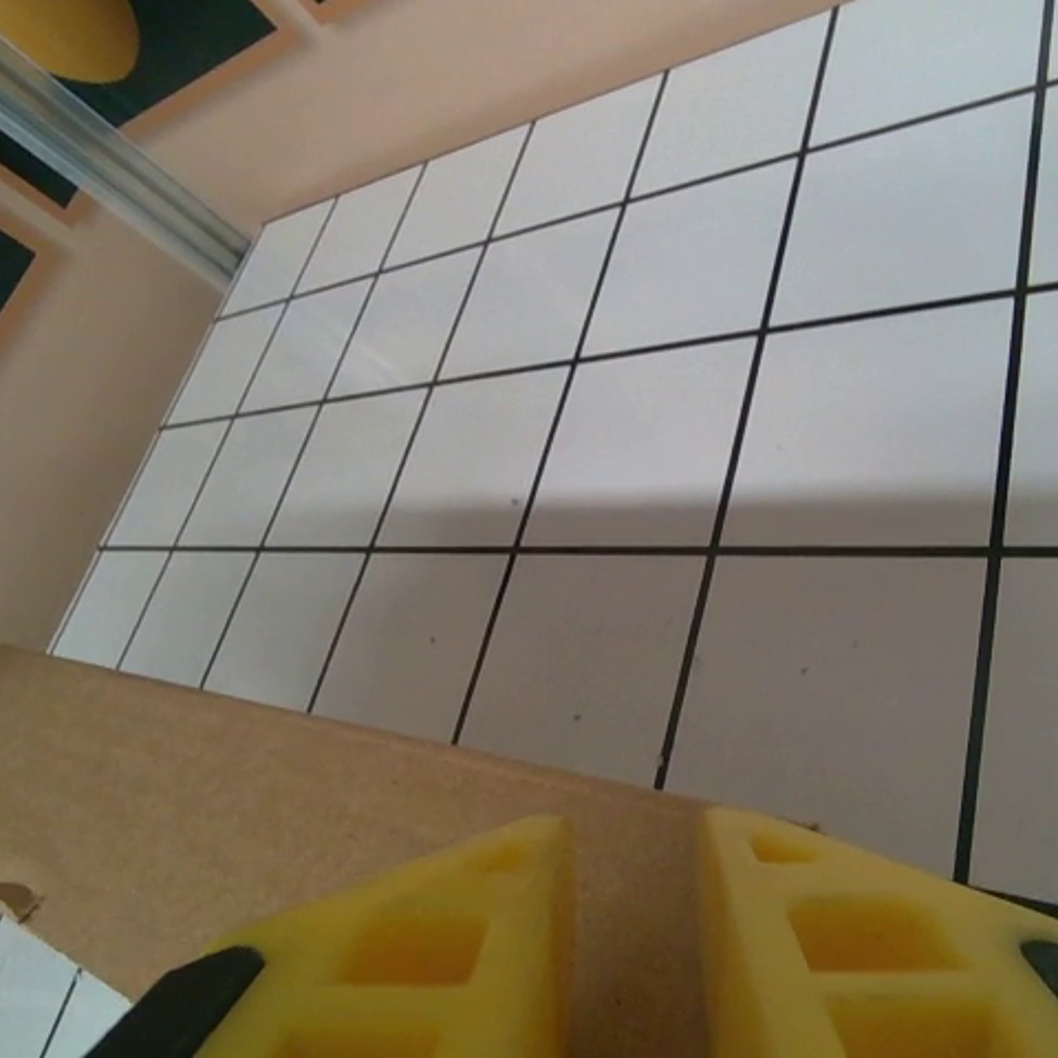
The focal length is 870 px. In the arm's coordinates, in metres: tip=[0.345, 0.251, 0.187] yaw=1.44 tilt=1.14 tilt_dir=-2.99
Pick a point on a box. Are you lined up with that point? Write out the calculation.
Box: pixel (243, 794)
Where the gripper would land, going straight down: (1007, 1007)
Gap right in the picture ~ -0.098 m
Gap up in the picture ~ 0.029 m
Picture right, in the arm's axes = (cos(yaw), sin(yaw)) = (cos(1.44), sin(1.44)) = (0.130, 0.991)
Picture up, in the arm's axes = (-sin(yaw), cos(yaw)) = (-0.991, 0.130)
Move = gap right * picture right + gap up * picture up = -0.098 * (0.130, 0.991) + 0.029 * (-0.991, 0.130) = (-0.041, -0.093) m
Goal = tip + move = (0.345, 0.251) + (-0.041, -0.093) = (0.304, 0.158) m
Distance to move = sqrt((-0.041)**2 + (-0.093)**2) = 0.102 m
Lined up (within 0.02 m)? 0.102 >= 0.02, so no
